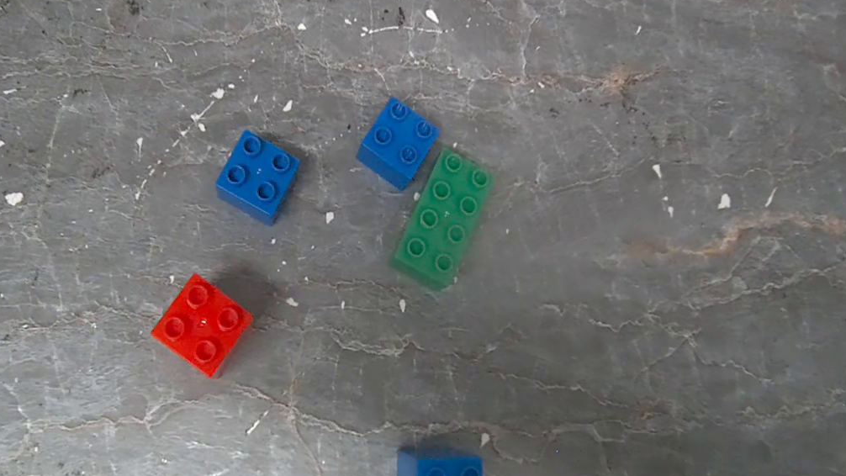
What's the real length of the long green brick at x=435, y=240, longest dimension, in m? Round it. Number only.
0.07
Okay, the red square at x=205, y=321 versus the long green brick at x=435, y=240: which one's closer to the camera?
red square
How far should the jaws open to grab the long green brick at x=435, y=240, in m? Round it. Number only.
0.03
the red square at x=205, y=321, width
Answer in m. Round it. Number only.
0.03
